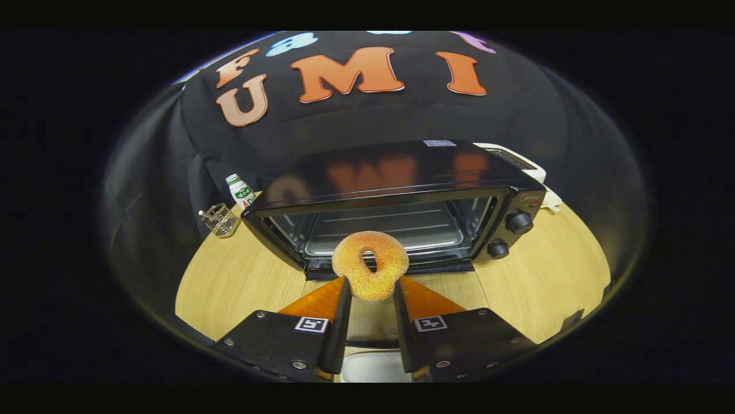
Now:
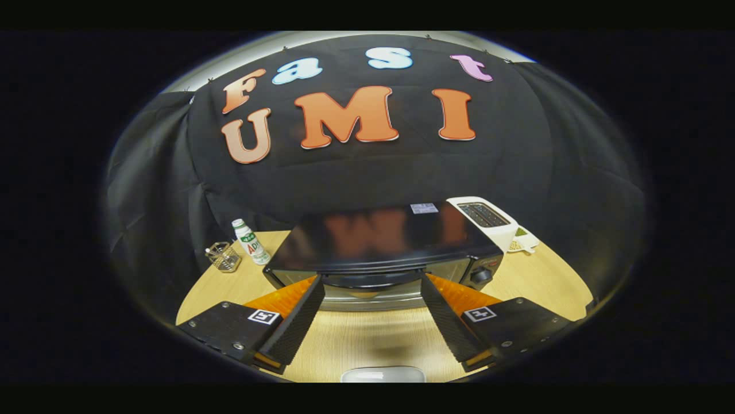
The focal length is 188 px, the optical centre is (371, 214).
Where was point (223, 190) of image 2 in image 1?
[222, 157]
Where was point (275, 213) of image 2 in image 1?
[277, 170]
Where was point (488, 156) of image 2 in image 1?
[500, 111]
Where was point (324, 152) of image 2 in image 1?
[325, 105]
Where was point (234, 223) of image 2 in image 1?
[228, 179]
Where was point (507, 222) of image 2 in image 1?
[533, 167]
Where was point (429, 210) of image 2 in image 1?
[445, 144]
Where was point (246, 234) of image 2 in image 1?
[241, 189]
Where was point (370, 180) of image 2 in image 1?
[376, 131]
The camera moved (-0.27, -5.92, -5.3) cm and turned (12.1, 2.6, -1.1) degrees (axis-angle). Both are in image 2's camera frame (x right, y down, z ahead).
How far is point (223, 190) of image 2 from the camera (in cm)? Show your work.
Match in image 1: (222, 157)
Lens distortion: too large to triangulate
Depth ≈ 82.8 cm
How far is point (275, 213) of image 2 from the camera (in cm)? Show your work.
Match in image 1: (277, 170)
Lens distortion: too large to triangulate
Depth ≈ 89.0 cm
